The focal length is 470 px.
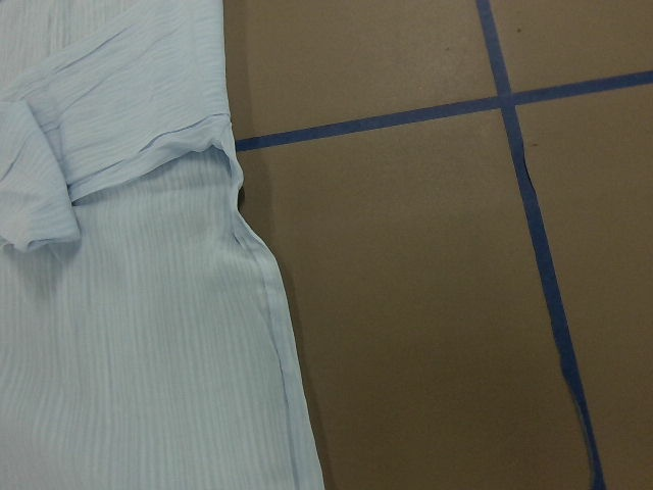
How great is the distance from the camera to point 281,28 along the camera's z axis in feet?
1.270

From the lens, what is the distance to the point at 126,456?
0.303m

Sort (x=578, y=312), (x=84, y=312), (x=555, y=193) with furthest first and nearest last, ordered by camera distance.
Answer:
1. (x=84, y=312)
2. (x=555, y=193)
3. (x=578, y=312)

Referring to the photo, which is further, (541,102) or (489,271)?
(541,102)

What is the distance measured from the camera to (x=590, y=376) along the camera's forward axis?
0.931 ft

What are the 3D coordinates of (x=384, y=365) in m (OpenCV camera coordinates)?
(0.036, 0.078, 0.302)

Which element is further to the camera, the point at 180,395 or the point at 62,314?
the point at 62,314

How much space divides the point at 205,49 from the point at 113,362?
252 mm

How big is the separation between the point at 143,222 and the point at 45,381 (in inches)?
5.06

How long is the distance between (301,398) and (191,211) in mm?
155

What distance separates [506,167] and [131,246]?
27.4 cm

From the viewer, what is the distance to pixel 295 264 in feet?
1.080

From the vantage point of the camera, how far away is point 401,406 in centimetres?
29.4

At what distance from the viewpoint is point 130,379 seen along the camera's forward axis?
32.0cm

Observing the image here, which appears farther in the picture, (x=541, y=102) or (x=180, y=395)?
(x=541, y=102)

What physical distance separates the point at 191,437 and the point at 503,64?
34.0 centimetres

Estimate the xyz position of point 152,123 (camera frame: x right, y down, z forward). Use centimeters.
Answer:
(-13.8, -9.5, 37.2)

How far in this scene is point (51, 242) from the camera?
35.4 cm

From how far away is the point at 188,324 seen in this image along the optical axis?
32.5 centimetres

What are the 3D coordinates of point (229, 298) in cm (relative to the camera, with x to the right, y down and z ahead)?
(-6.8, 3.8, 32.4)

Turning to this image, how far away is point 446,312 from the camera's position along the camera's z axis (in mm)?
306

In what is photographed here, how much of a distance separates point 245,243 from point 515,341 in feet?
0.622

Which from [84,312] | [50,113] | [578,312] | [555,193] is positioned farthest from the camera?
[50,113]
